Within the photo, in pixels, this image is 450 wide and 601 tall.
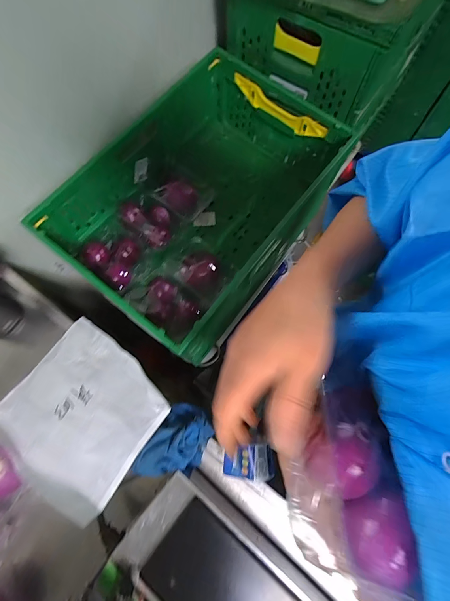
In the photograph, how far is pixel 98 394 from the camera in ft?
1.759

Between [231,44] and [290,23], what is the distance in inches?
7.38

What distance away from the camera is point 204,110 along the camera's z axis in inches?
31.45

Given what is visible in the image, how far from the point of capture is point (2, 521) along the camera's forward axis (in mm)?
508

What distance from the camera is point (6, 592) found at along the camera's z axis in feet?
1.590

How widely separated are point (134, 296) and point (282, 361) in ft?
1.753

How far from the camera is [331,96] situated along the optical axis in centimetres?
71.2

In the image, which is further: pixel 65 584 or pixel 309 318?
pixel 65 584

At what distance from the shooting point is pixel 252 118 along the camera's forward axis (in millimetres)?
756

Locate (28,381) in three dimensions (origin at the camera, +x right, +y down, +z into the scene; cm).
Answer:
(-38.2, 15.7, 55.7)

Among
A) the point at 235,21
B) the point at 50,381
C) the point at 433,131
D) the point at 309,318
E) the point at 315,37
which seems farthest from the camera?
the point at 433,131

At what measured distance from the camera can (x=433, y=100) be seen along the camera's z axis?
1232mm

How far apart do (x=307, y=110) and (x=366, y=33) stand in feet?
0.530

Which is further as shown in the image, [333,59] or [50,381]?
[333,59]

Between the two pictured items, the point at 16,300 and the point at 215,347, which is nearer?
the point at 16,300

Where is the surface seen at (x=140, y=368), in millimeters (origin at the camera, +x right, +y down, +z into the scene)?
(-160, 130, 546)

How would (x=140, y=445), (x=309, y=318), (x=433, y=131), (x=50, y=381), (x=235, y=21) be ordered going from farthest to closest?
(x=433, y=131)
(x=235, y=21)
(x=50, y=381)
(x=140, y=445)
(x=309, y=318)

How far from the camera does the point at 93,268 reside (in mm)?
661

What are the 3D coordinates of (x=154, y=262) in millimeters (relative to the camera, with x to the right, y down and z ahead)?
(-177, -95, 721)

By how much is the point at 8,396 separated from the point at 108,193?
46.7cm

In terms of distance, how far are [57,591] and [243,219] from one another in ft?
2.973

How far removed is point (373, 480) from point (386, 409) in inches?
2.05

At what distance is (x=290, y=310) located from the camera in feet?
0.743
